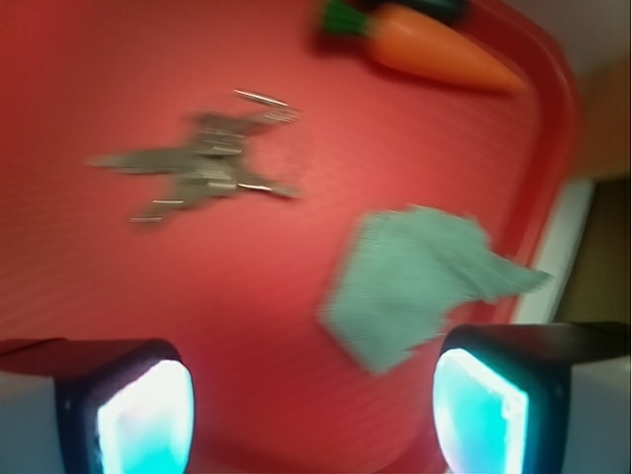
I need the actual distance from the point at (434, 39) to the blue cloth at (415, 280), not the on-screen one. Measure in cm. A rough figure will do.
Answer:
approximately 14 centimeters
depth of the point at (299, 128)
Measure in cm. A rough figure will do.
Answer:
approximately 19 centimeters
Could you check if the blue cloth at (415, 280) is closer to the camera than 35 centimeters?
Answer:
yes
